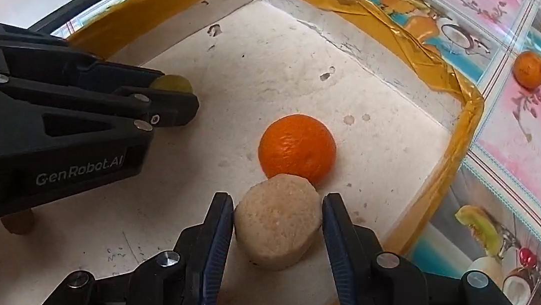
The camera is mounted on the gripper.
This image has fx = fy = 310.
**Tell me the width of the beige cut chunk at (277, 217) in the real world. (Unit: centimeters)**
3.2 centimetres.

